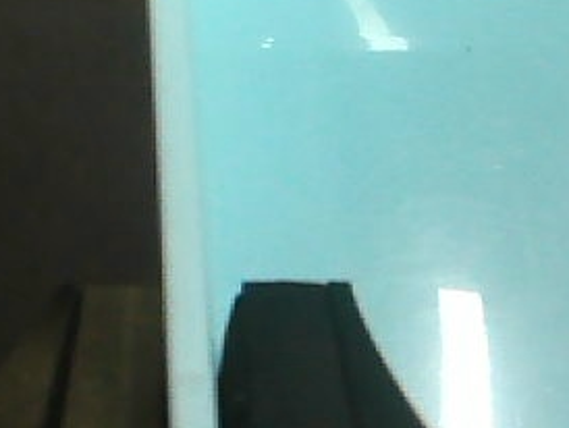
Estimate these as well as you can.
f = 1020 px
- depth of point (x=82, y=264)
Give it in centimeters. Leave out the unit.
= 51.4
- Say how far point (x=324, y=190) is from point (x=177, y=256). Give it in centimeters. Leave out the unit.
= 12.2
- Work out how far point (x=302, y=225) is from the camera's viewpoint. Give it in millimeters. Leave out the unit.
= 211
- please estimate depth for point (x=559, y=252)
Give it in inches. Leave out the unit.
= 8.4
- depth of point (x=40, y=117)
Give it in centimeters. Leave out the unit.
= 56.5
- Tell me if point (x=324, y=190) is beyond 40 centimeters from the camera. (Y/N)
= N.
